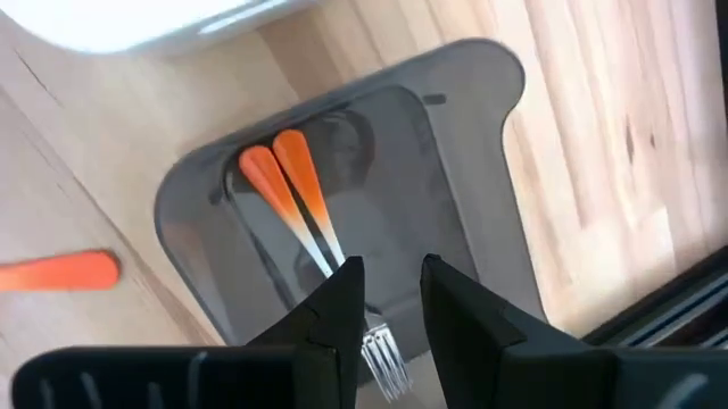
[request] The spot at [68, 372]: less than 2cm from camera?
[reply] no
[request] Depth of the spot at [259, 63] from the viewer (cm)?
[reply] It's roughly 18.7cm from the lens.
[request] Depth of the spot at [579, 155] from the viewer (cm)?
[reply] The camera is 25.2cm from the spot at [579, 155].
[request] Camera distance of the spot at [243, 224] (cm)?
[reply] Depth: 20.7cm.
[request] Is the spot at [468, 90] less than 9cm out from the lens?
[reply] no
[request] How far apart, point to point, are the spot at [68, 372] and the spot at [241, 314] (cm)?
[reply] Estimated: 19.7cm.
